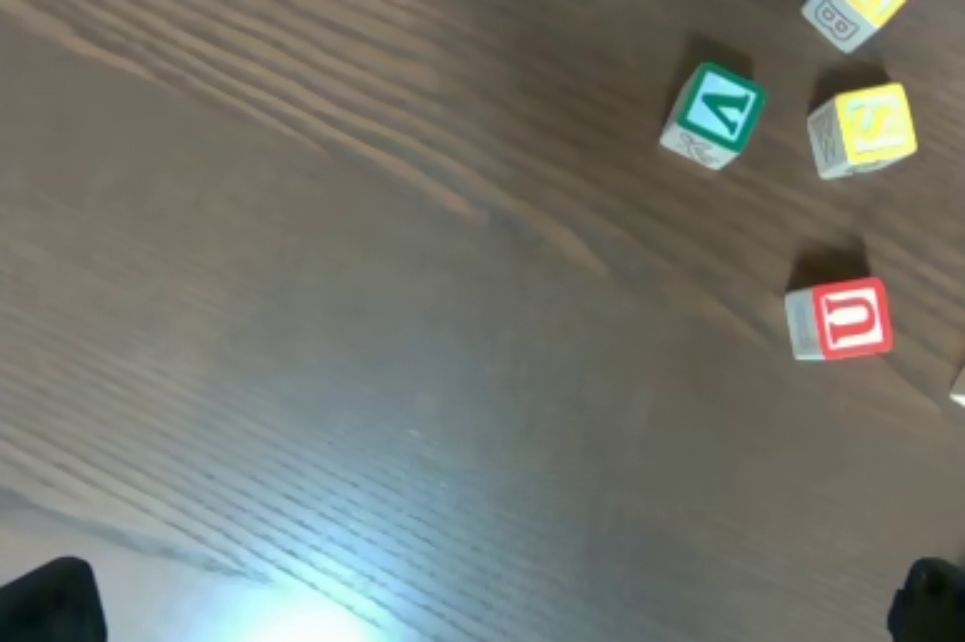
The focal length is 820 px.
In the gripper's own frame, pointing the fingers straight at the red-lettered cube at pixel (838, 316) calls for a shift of 0.141m right and 0.071m down.
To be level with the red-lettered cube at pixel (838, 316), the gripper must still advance 0.227m.
